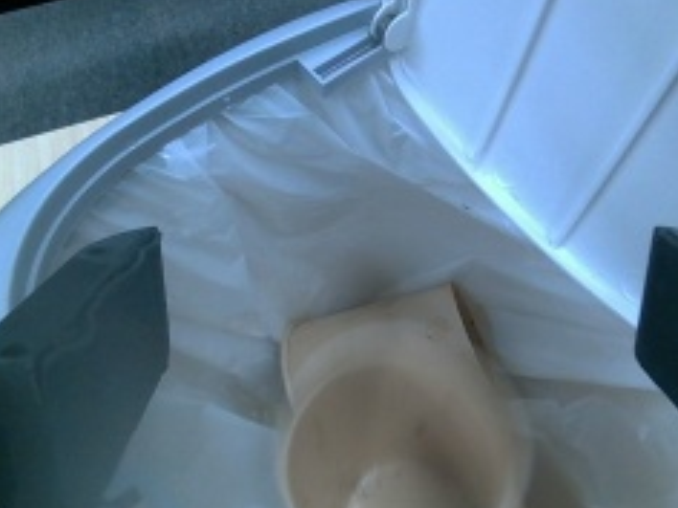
Q: What's the camera's distance to the spot at pixel (280, 302)?
A: 27.8 cm
Q: how far is it the spot at pixel (587, 199) to the spot at pixel (349, 294)
A: 15.7 cm
Q: Please report the distance between the lens and the spot at pixel (633, 282).
A: 15.5 cm
Q: how far away is the spot at pixel (349, 294) from the camera in this shot
A: 29.7 cm
